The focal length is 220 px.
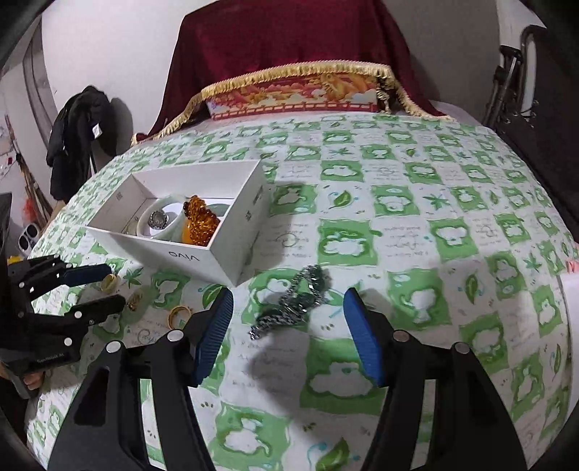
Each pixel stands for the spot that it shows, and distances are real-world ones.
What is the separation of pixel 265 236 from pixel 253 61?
1.313 feet

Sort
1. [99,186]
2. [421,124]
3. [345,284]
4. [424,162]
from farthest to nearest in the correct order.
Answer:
1. [99,186]
2. [421,124]
3. [424,162]
4. [345,284]

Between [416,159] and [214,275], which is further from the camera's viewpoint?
[416,159]

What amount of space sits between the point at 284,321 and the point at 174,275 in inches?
3.94

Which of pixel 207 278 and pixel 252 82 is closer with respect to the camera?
pixel 207 278

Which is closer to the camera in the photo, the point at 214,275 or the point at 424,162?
the point at 214,275

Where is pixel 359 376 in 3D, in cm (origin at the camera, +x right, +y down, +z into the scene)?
(3.9, 7.5, 9.8)

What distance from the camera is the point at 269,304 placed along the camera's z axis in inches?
5.42

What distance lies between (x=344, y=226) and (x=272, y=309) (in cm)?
8.4

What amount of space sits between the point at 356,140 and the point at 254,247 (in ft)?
0.682

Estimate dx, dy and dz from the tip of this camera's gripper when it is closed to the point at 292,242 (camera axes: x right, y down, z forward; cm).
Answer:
(0.3, -3.2, 3.9)

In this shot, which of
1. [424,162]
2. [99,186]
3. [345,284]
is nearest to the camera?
[345,284]

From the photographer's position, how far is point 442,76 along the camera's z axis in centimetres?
41.2

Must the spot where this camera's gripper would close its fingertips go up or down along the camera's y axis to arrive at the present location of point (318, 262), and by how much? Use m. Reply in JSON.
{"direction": "up", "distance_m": 0.019}

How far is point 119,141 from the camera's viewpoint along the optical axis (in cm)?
85.1

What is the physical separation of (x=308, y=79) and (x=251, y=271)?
15.80 inches

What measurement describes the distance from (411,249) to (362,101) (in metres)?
0.364

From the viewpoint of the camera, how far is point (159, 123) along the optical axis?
18.82 inches

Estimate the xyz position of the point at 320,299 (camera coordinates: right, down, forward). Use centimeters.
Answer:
(2.0, 3.9, 13.4)

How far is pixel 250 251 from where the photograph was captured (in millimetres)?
170

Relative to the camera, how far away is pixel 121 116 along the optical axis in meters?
0.744

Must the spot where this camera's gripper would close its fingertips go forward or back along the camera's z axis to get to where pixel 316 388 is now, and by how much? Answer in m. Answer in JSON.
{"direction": "back", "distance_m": 0.032}

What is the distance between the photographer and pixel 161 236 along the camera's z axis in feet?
0.641

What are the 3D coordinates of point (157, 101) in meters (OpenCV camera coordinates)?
(-0.551, -0.570, 0.690)

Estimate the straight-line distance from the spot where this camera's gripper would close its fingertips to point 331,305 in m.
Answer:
0.026

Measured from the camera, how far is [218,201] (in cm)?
21.6

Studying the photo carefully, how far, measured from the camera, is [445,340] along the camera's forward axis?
0.098m
